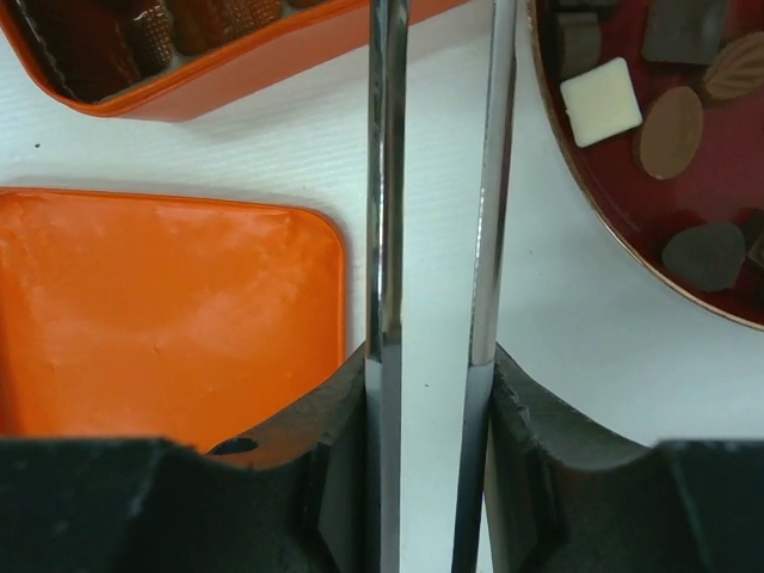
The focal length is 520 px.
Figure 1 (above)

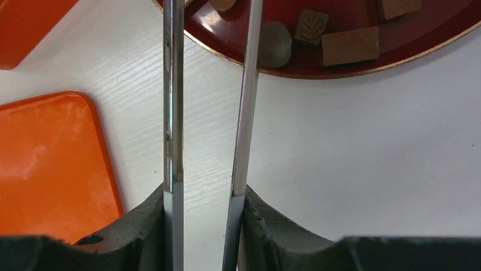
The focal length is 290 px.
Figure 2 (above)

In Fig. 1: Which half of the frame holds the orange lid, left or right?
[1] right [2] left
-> 2
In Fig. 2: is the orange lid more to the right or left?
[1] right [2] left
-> 2
